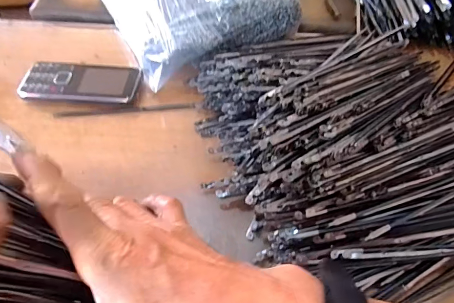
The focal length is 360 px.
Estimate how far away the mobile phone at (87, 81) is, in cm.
40.7
